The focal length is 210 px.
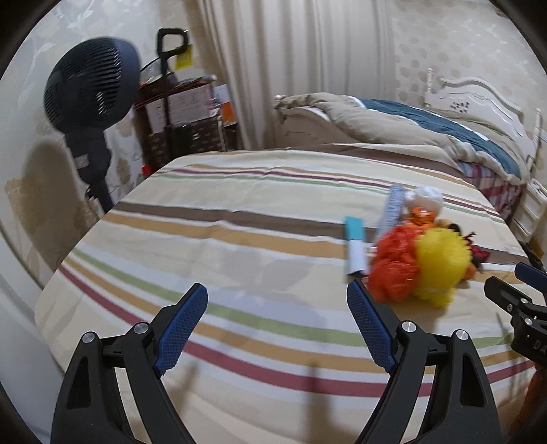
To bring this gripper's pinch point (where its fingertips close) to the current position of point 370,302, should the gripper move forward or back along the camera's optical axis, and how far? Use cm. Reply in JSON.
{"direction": "back", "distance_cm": 4.2}

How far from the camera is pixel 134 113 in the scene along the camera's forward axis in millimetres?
828

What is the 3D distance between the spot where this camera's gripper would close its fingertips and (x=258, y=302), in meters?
0.057

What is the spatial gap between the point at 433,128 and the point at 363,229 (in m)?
0.764

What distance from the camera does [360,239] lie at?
0.216m

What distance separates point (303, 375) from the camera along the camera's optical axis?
0.409 feet

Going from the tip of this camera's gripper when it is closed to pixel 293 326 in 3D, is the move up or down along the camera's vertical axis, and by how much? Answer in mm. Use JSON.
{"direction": "down", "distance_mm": 44}

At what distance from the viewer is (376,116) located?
0.614m

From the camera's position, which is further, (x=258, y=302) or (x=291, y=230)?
(x=291, y=230)

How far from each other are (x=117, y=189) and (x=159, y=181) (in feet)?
1.713

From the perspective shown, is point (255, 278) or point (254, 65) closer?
point (255, 278)

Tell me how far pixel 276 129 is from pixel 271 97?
337mm

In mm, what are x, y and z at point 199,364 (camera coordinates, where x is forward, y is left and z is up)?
(132, 59, -106)

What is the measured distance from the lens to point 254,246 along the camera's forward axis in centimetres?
23.1

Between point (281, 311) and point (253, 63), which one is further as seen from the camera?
point (253, 63)

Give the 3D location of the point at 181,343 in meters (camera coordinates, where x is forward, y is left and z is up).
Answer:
(0.078, 0.042, -0.052)

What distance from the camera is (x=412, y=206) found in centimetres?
21.9

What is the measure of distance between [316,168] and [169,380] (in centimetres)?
38.6

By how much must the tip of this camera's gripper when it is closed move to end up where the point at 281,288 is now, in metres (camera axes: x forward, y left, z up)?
(0.056, -0.006, -0.020)

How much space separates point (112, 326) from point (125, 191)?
2.784 feet

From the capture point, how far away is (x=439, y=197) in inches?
7.88

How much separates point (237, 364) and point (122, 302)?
14.3 centimetres

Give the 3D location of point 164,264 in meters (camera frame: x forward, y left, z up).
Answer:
(0.214, 0.125, -0.040)

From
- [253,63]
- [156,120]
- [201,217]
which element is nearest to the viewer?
[201,217]

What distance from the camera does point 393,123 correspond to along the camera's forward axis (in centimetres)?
55.1

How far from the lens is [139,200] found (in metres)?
0.332

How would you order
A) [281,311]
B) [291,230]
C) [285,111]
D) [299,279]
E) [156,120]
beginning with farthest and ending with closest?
[285,111] → [156,120] → [291,230] → [299,279] → [281,311]
